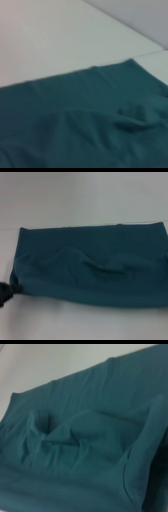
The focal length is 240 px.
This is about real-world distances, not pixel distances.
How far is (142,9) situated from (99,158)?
73.7cm

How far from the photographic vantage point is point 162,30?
91.1 centimetres

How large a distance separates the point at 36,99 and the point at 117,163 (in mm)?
188

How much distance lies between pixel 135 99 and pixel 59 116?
19.9 centimetres

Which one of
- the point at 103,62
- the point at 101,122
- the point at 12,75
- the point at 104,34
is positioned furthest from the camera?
the point at 104,34

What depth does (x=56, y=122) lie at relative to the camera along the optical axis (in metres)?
0.416

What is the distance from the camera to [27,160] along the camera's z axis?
33.5cm

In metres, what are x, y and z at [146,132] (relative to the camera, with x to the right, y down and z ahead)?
(0.117, 0.092, 0.452)

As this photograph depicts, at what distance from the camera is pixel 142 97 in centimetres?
56.0

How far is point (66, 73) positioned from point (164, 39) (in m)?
0.507

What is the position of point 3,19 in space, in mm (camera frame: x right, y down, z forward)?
(-235, -189, 736)

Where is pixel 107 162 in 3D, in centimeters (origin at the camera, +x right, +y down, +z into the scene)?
(3.6, 12.1, 36.8)

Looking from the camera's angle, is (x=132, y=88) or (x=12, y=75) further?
(x=132, y=88)

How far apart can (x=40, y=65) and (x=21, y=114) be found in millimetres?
182

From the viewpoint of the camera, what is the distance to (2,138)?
0.355 meters

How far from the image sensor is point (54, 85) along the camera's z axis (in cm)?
50.9

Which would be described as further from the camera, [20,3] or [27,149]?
[20,3]

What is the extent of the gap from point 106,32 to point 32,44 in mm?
339

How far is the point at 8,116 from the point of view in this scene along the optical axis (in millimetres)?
398

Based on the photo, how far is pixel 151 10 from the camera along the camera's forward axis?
3.041 ft

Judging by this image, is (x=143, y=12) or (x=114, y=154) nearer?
(x=114, y=154)

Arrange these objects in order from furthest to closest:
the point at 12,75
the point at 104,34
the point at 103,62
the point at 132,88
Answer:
the point at 104,34
the point at 103,62
the point at 132,88
the point at 12,75

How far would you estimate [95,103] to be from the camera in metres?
0.493
